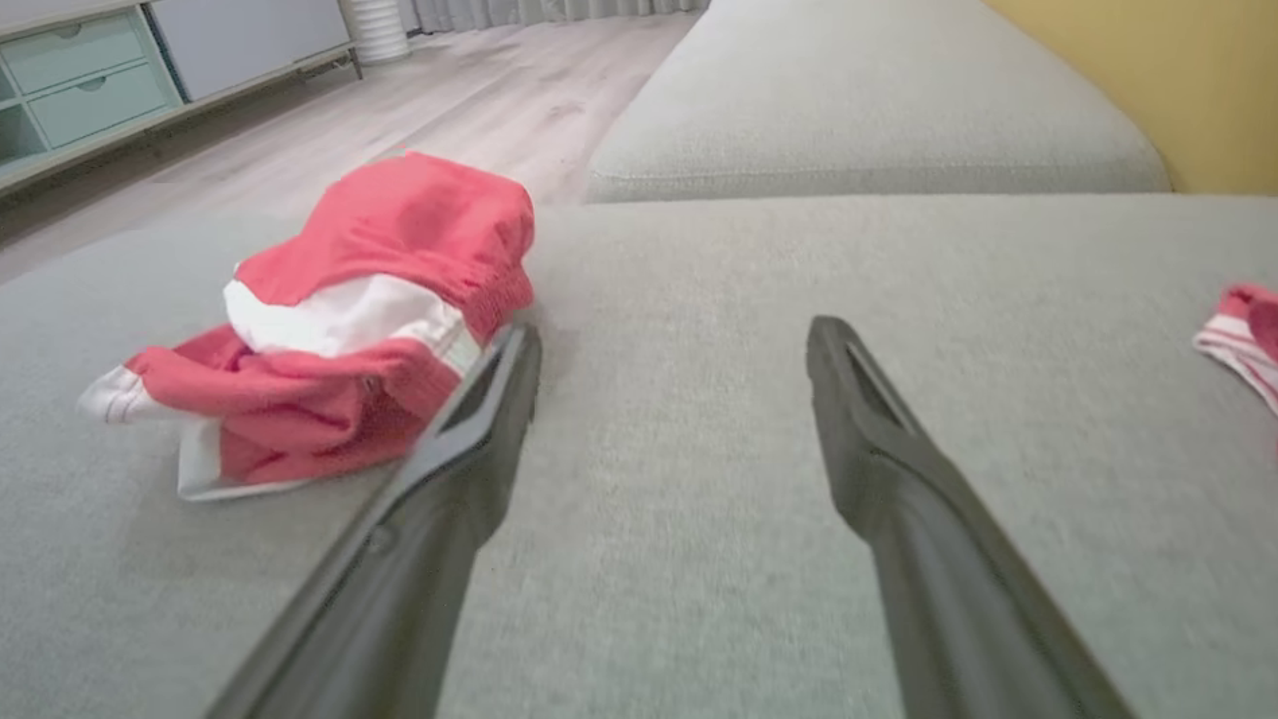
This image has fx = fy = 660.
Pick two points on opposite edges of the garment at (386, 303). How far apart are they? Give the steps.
Real size ≈ 17.9 cm
Opposite edges: (179, 475), (524, 190)
Apparent size = sqrt((524 - 179)^2 + (475 - 190)^2) = 447 px
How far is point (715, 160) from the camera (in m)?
0.631
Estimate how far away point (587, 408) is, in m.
0.274
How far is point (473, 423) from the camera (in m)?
0.085
